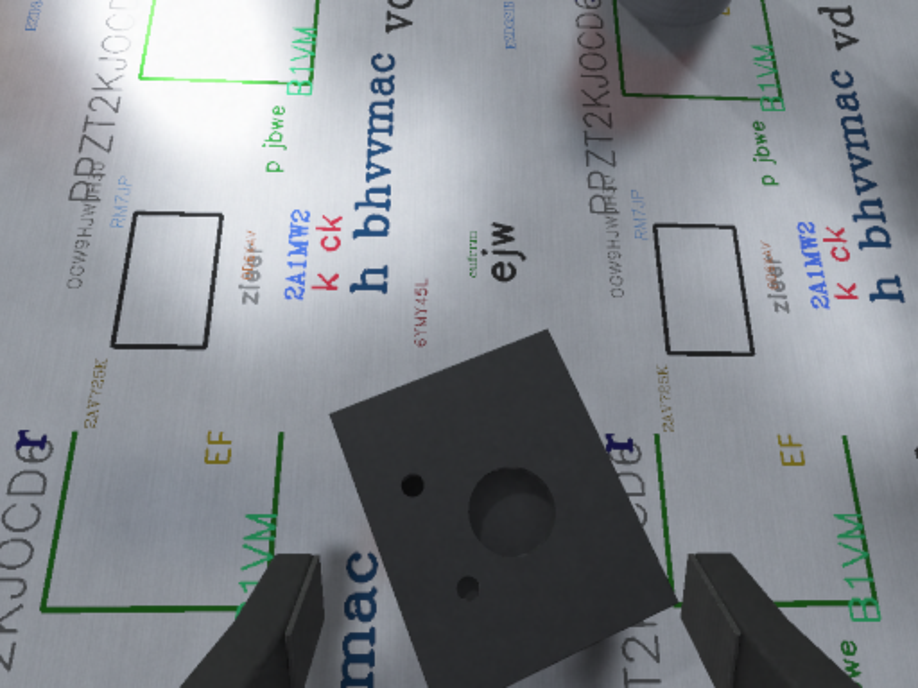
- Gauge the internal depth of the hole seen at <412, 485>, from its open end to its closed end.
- 0.9 centimeters
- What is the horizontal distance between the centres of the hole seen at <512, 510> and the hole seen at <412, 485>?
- 2.8 centimeters
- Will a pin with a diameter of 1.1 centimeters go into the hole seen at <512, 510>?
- Yes
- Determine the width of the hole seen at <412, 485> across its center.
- 0.6 centimeters
